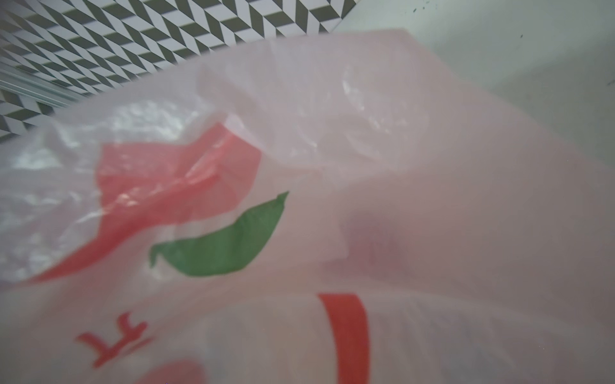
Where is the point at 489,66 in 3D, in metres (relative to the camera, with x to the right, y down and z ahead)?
(0.098, -0.070, 0.124)

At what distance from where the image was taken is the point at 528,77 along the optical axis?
0.357 feet

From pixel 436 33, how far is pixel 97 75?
635mm

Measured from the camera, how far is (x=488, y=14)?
0.130 metres

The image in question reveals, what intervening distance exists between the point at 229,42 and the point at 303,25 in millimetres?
130

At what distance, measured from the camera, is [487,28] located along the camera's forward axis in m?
0.129

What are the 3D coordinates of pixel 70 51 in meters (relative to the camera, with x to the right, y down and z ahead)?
(-0.459, -0.248, 0.397)

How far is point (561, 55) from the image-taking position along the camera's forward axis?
100 millimetres

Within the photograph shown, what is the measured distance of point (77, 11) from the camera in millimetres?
333

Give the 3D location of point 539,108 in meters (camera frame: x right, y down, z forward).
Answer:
(0.106, -0.039, 0.104)

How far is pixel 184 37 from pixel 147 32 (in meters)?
0.060

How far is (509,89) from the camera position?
0.374 feet

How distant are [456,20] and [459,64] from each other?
0.036 m

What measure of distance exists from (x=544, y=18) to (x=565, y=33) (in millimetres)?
15

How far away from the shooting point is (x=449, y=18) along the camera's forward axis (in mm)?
148

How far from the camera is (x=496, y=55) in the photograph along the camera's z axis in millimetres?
122

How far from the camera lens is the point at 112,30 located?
355mm
